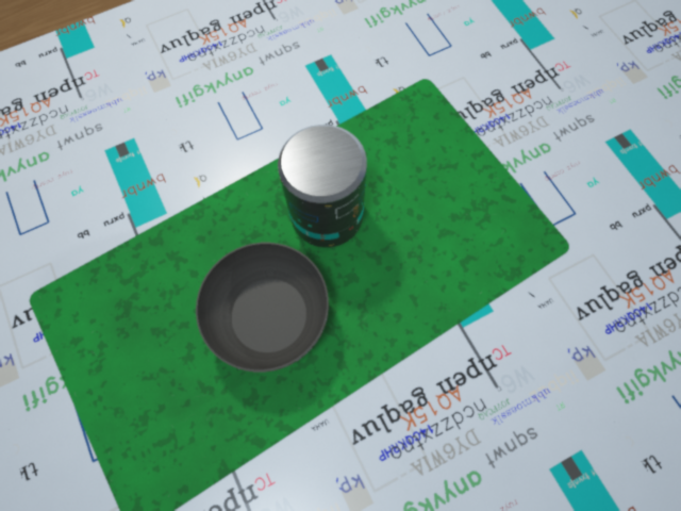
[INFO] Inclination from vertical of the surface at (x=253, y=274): 44°
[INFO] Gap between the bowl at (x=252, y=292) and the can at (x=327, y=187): 2.3 centimeters
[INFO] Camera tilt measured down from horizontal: 70°
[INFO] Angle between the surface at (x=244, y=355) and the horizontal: 49°
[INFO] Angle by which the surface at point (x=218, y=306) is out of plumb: 38°
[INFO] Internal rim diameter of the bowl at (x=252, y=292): 11.3 centimeters
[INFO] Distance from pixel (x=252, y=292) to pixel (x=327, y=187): 14.1 centimeters
